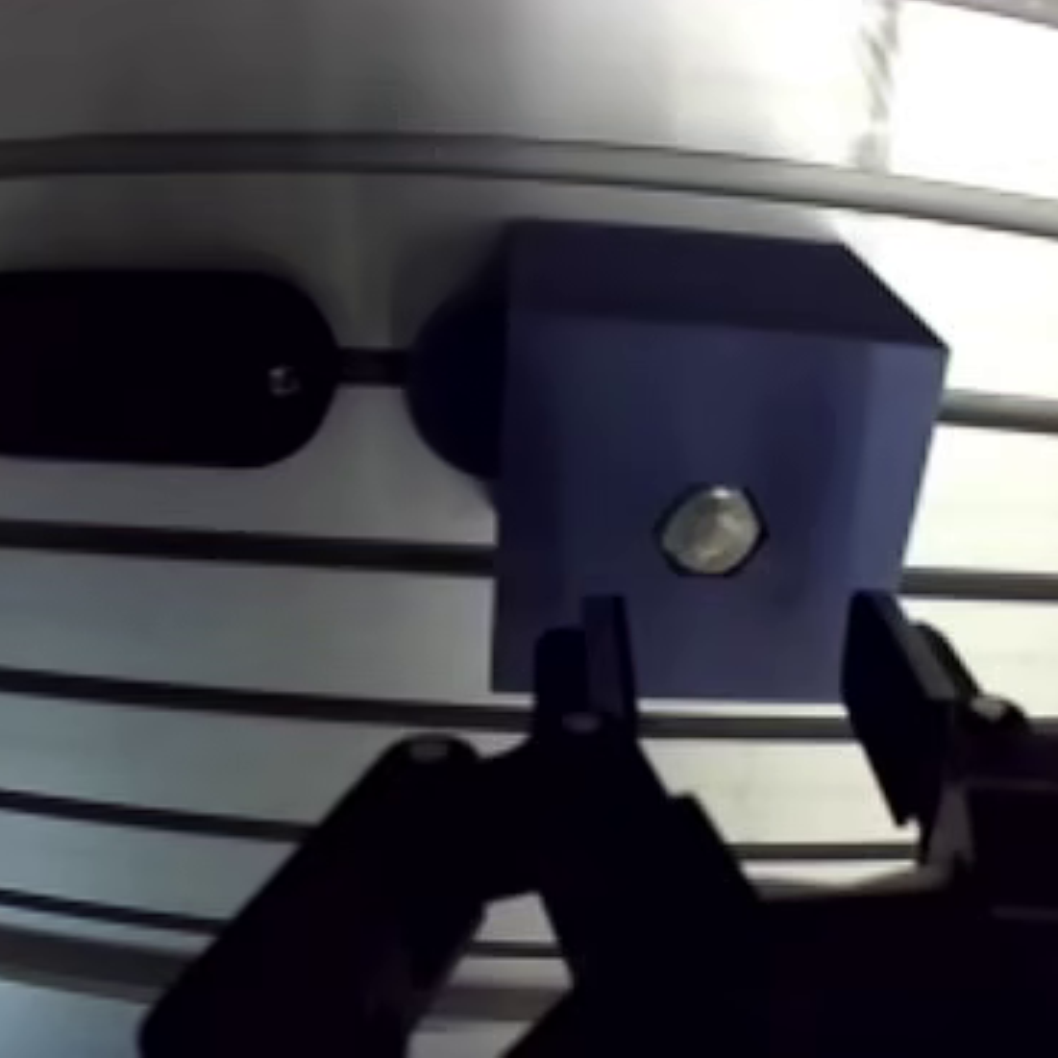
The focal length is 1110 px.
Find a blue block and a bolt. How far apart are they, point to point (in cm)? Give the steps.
Blue block: pixel (629, 347), depth: about 17.6 cm
Bolt: pixel (710, 526), depth: about 19.1 cm
Offset across the image: about 3.2 cm
Depth offset = 19.1 - 17.6 = 1.5 cm
Straight-line distance = sqrt(offset across the image^2 + depth offset^2) = sqrt(3.2^2 + 1.5^2) = 3.5 cm
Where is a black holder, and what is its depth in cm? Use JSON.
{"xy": [134, 367], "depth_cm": 23.7}
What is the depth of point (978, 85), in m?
0.217
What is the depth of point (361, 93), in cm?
22.0
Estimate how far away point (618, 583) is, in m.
0.196
